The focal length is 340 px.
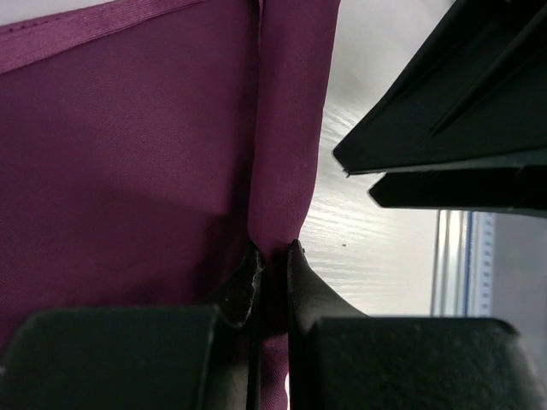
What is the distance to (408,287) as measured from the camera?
0.25 metres

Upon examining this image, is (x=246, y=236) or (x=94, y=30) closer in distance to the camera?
(x=94, y=30)

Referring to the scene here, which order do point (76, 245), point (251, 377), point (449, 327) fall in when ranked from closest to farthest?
point (449, 327) → point (251, 377) → point (76, 245)

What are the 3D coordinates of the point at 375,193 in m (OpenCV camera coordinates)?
(0.051, -0.007, 0.177)

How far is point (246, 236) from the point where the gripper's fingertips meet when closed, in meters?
0.01

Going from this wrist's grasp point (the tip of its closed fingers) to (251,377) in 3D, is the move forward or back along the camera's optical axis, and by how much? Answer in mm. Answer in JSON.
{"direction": "back", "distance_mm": 66}

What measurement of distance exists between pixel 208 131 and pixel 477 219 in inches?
11.82

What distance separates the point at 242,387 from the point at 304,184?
3.68 inches

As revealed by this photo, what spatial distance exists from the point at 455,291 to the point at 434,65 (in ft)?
0.81

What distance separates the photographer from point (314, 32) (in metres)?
0.14

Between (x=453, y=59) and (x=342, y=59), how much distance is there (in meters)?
0.10

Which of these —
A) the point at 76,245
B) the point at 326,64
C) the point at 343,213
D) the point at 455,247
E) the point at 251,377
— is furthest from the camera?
the point at 455,247

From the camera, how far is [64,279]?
0.11 meters

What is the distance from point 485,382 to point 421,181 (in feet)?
0.48

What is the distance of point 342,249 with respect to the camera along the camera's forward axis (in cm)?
20.1

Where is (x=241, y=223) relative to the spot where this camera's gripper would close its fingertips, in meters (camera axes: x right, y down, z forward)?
(-0.015, -0.011, 0.002)

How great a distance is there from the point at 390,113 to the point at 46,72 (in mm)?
116

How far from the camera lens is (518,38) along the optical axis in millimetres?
95

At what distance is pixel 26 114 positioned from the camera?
101 millimetres

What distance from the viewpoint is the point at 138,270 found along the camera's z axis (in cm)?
12.1

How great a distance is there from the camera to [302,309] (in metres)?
0.08

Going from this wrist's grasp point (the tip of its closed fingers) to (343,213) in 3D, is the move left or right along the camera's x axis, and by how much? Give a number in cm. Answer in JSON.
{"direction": "right", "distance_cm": 4.1}

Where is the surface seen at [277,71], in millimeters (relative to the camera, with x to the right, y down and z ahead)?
(0, -59, 146)

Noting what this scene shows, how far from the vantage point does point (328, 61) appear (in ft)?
0.50

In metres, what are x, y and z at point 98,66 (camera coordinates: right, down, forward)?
(-0.062, -0.049, 0.115)

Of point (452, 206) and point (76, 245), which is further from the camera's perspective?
point (452, 206)

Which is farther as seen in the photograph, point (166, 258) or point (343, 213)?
point (343, 213)
